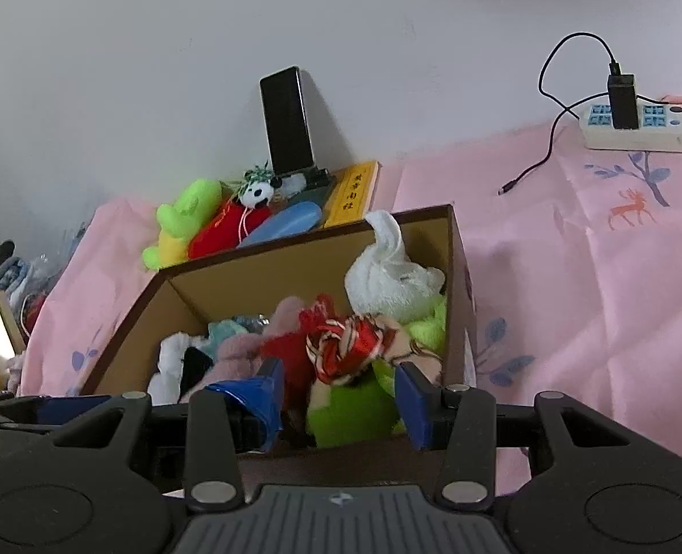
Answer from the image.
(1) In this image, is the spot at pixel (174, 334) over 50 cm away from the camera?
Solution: no
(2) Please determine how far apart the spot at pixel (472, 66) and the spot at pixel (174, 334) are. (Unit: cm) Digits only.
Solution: 53.0
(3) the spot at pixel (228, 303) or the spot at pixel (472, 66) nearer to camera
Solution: spot at pixel (228, 303)
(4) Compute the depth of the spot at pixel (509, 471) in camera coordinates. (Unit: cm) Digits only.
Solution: 22.2
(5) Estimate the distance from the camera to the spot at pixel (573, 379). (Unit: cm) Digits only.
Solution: 27.9
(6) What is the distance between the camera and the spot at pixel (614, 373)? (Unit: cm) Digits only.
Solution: 26.5
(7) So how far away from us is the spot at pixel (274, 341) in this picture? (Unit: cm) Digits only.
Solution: 30.4
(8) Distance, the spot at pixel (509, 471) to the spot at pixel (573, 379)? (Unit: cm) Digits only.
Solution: 10.0
